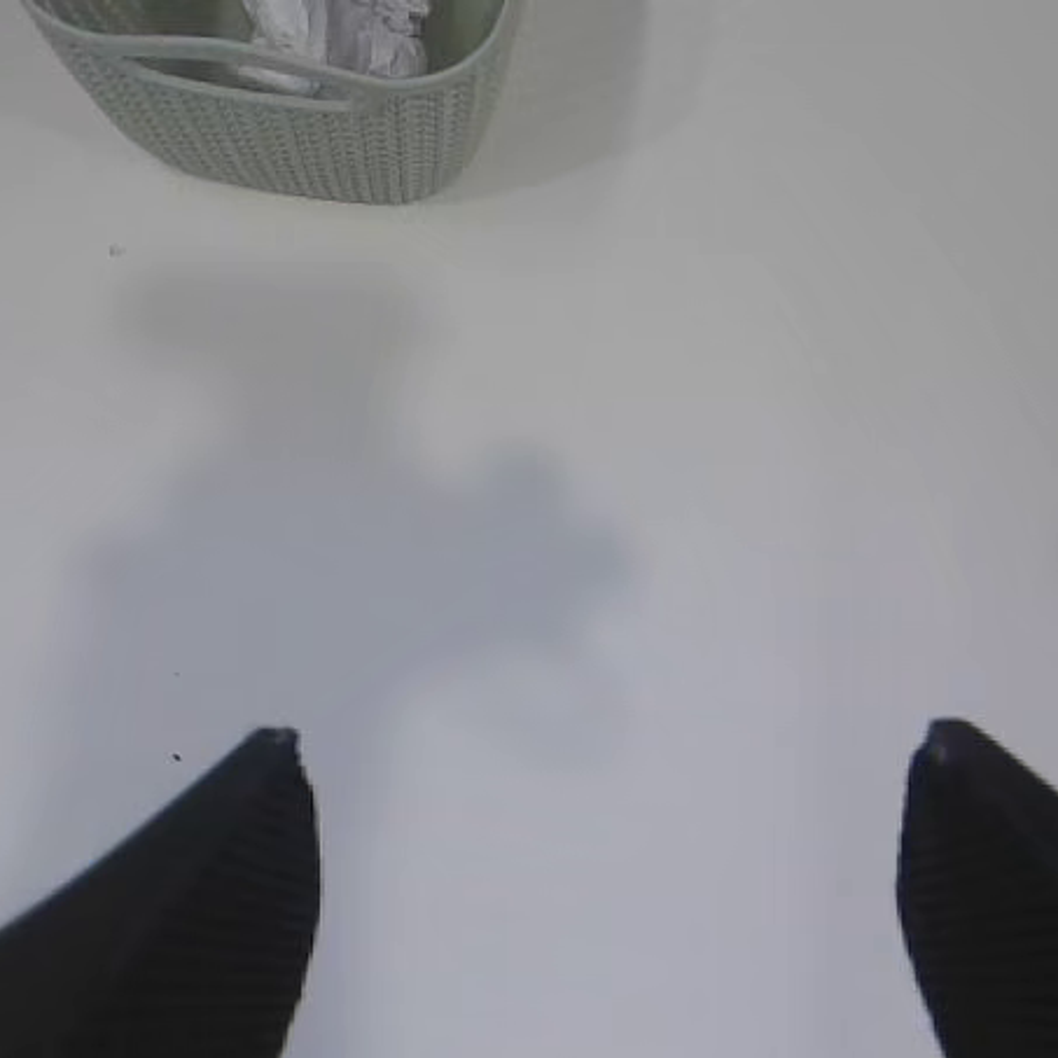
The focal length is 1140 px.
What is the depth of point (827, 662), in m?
0.397
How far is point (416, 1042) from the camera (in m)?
0.350
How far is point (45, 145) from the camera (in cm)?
41.8
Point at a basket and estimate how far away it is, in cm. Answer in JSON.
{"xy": [286, 117], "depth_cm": 35.7}
